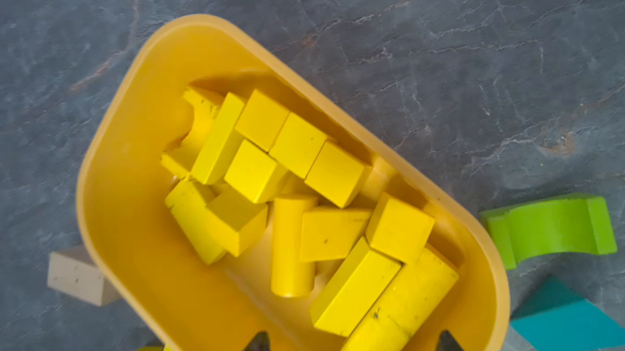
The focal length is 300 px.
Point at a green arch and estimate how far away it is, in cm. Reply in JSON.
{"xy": [549, 229], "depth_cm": 17.5}
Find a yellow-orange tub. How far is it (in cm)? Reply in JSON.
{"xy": [104, 152], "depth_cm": 19.3}
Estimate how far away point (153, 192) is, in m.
0.232
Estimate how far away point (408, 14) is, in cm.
20.4
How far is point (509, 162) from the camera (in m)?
0.191
